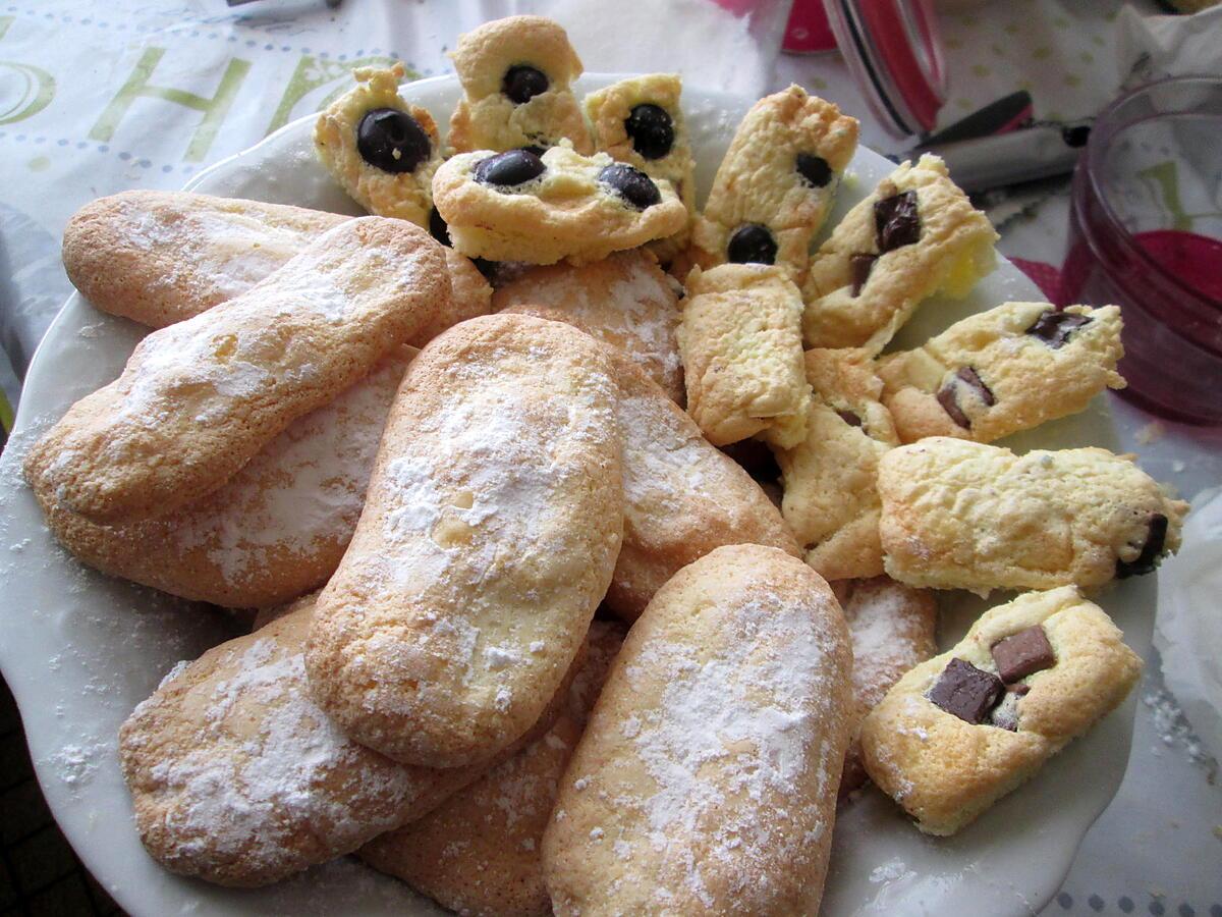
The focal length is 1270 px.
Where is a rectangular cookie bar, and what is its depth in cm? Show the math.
Position in the image: (1020, 518)
Edge pixels: (884, 509), (1179, 522)
Span in the image = √((1179 - 884)² + (522 - 509)²) = 295 px
Physical span ≈ 6.5 cm
Distance = focal length × physical span / span in the image = 1270 × 6.5 / 295 = 28.0 cm
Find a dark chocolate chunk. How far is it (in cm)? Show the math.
Position in the image: (965, 691)
Edge pixels: (934, 685), (1000, 696)
Span in the image = √((1000 - 934)² + (696 - 685)²) = 67 px
Physical span ≈ 1.4 cm
Distance = focal length × physical span / span in the image = 1270 × 1.4 / 67 = 26.5 cm
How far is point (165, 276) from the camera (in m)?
0.289
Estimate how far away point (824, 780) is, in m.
0.248
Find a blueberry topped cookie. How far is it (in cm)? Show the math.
Position in the image: (550, 204)
Edge pixels: (435, 200), (684, 212)
Span in the image = √((684 - 435)² + (212 - 200)²) = 249 px
Physical span ≈ 6.0 cm
Distance = focal length × physical span / span in the image = 1270 × 6.0 / 249 = 30.6 cm
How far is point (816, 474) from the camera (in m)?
0.304
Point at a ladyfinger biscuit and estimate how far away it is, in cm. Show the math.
Position in the image: (475, 543)
Edge pixels: (397, 759), (551, 323)
Span in the image = √((551 - 397)² + (759 - 323)²) = 462 px
Physical span ≈ 9.0 cm
Distance = focal length × physical span / span in the image = 1270 × 9.0 / 462 = 24.7 cm
